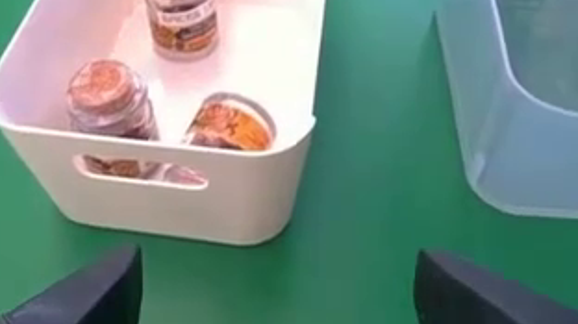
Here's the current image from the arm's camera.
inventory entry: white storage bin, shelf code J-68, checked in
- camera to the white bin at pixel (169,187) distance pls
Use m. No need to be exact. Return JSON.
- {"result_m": 0.25}
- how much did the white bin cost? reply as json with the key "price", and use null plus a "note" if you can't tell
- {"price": null, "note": "can't tell the price from the photo"}
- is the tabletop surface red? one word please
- no
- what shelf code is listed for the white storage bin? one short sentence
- the shelf code is J-68.
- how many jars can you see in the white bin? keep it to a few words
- three jars
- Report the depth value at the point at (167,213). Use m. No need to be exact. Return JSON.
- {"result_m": 0.27}
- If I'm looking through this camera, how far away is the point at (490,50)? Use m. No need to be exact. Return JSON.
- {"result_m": 0.28}
